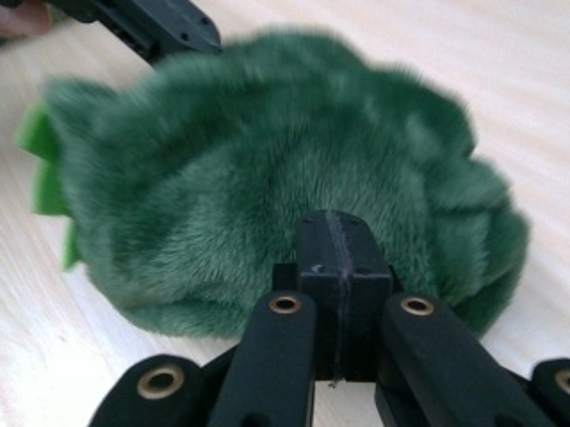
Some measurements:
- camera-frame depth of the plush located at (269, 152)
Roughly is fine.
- Approximately 12 centimetres.
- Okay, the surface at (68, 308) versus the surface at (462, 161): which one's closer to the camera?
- The surface at (462, 161).
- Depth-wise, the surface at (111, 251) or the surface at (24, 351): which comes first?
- The surface at (111, 251).
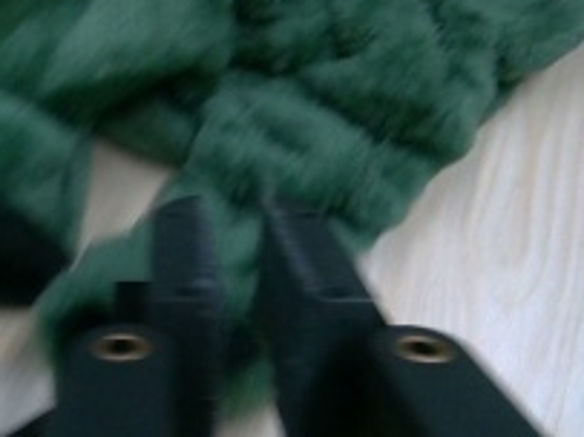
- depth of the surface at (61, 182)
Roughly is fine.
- Approximately 16 centimetres.
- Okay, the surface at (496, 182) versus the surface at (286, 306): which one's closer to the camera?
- The surface at (286, 306).
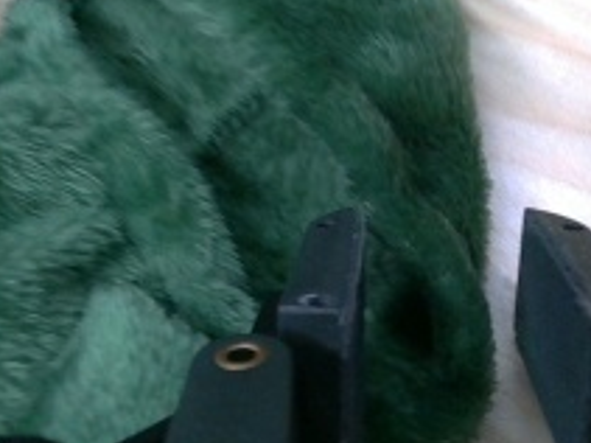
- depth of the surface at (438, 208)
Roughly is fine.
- Approximately 9 centimetres.
